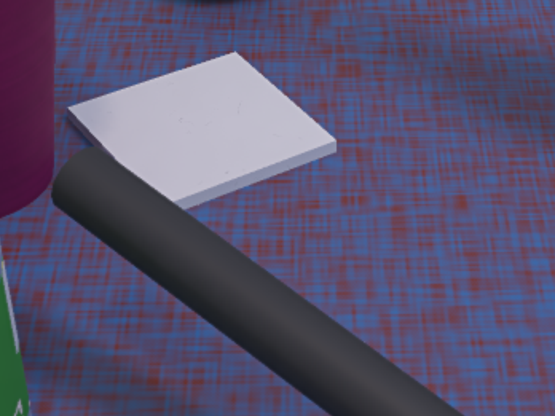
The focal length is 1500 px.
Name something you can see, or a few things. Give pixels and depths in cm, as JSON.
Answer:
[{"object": "tile", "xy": [203, 129], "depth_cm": 57.9}]

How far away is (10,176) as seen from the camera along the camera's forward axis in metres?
0.537

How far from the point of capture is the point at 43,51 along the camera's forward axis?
52.1 centimetres

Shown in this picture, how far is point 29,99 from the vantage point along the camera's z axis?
524mm

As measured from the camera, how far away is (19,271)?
1.717ft

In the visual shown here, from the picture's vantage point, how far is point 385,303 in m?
0.505

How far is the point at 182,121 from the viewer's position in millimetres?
584

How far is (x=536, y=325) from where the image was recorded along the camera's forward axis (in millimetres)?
494
